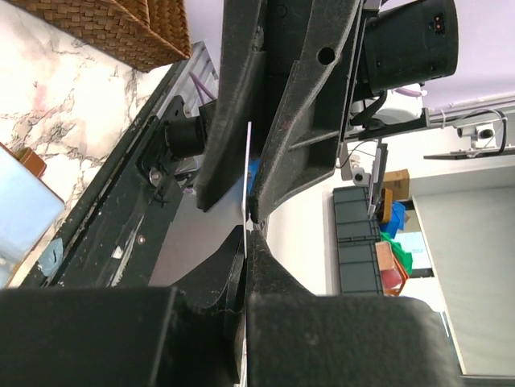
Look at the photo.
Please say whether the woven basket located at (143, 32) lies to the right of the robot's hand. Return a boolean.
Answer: False
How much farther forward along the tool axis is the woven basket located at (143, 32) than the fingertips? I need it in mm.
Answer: 305 millimeters.
